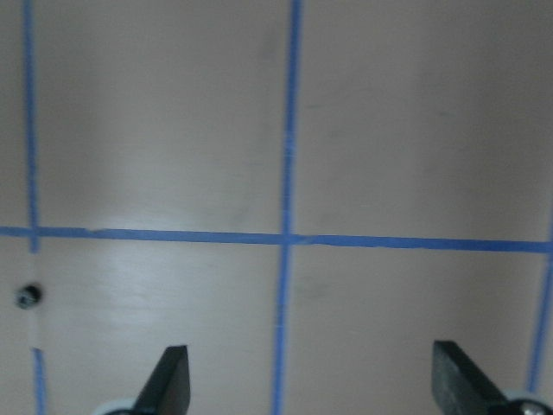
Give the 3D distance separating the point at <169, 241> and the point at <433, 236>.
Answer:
25.0 cm
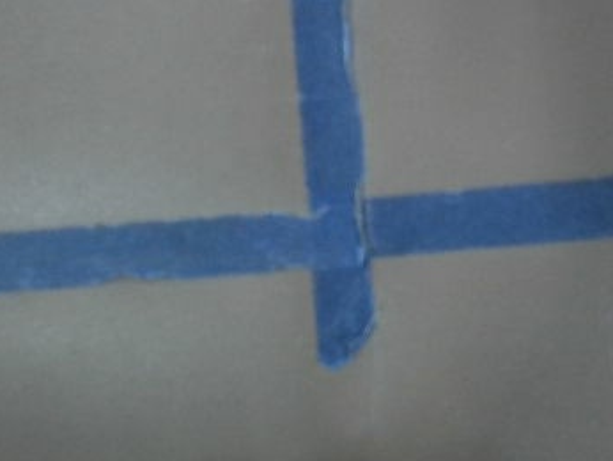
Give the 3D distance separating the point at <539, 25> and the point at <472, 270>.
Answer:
4.1 cm
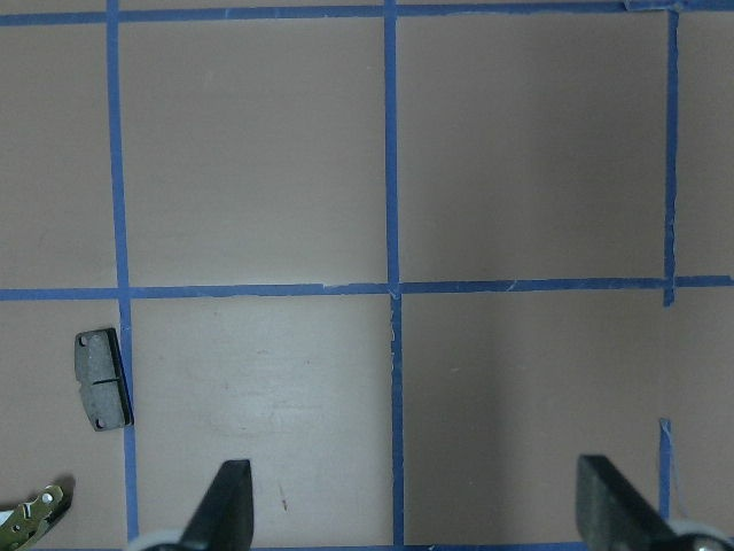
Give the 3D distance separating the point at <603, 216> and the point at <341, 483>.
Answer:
33.4 cm
